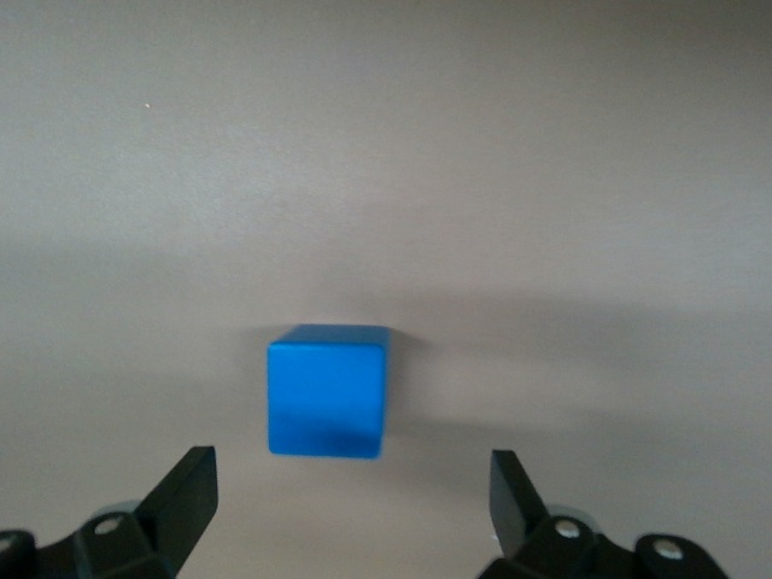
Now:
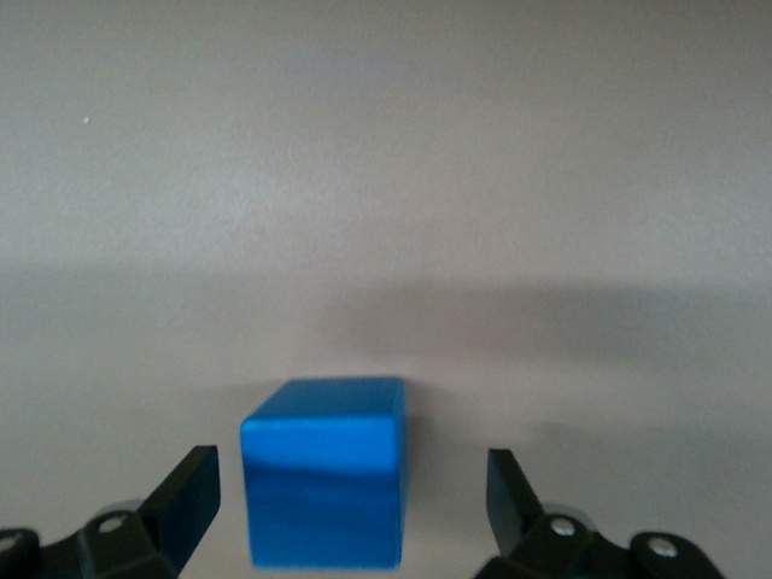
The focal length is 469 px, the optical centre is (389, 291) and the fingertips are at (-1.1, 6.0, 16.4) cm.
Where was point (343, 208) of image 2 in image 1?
[350, 191]
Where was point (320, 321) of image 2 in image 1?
[327, 280]
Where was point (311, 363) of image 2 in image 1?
[318, 312]
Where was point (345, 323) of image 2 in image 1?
[347, 283]
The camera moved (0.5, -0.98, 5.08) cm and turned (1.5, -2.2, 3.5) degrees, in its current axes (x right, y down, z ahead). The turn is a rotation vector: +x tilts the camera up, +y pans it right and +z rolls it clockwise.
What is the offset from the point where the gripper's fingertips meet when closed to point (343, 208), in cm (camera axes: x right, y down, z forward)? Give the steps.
In image 1: (350, 191)
Lens distortion: small
Without the rotation = (350, 191) rotated by (-1.5, 2.2, -3.5) degrees = (363, 206)
Shift in x = 363 - 343 = 20 px
Pixels from centre = 363 - 389 = -26 px
Depth = (focal length · move right - pixels from centre · move ahead) / shift = (469 · 0.5 - (-26) · 5.08) / 20 = (234.5 - (-132.08)) / 20 = 366.58 / 20 = 18.3 cm
Right of the camera = (x - centre x) · depth / focal length = (343 - 389) · 18.3 / 469 = -1.8 cm
Down from the camera = (y - centre y) · depth / focal length = (208 - 291) · 18.3 / 469 = -3.2 cm
From the fingertips = (right, down, depth) - fingertips = (-1.8, -3.2, 18.3) - (-1.1, 6.0, 16.4) = (-0.7, -9.2, 1.9) cm
If I closed now, would that point be between the fingertips? no
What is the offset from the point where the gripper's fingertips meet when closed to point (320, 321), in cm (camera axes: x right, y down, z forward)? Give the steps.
In image 1: (327, 280)
Lens distortion: small
Without the rotation = (327, 280) rotated by (-1.5, 2.2, -3.5) degrees = (345, 296)
Shift in x = 345 - 320 = 25 px
Pixels from centre = 345 - 389 = -44 px
Depth = (focal length · move right - pixels from centre · move ahead) / shift = (469 · 0.5 - (-44) · 5.08) / 25 = (234.5 - (-223.52)) / 25 = 458.02 / 25 = 18.3 cm
Right of the camera = (x - centre x) · depth / focal length = (320 - 389) · 18.3 / 469 = -2.7 cm
Down from the camera = (y - centre y) · depth / focal length = (321 - 291) · 18.3 / 469 = 1.2 cm
From the fingertips = (right, down, depth) - fingertips = (-2.7, 1.2, 18.3) - (-1.1, 6.0, 16.4) = (-1.6, -4.8, 1.9) cm
If I closed now, would that point be between the fingertips? no
